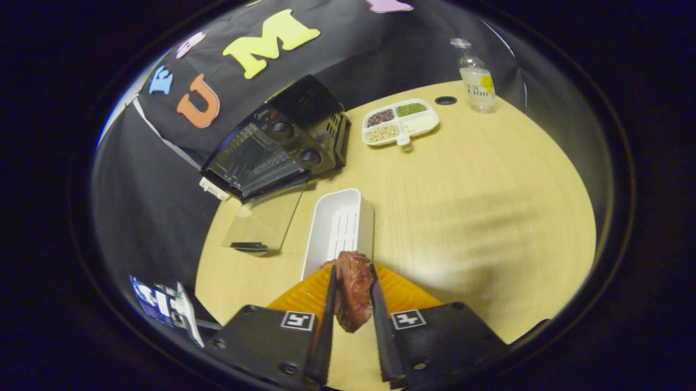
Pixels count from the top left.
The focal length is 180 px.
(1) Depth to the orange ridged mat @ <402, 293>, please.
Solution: ~3.5 in
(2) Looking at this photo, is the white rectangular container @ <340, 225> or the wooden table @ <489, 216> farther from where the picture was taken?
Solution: The white rectangular container
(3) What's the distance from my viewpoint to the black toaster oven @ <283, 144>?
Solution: ~10.4 in
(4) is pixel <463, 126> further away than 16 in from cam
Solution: Nope
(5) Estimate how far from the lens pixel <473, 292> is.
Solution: ~4.7 in
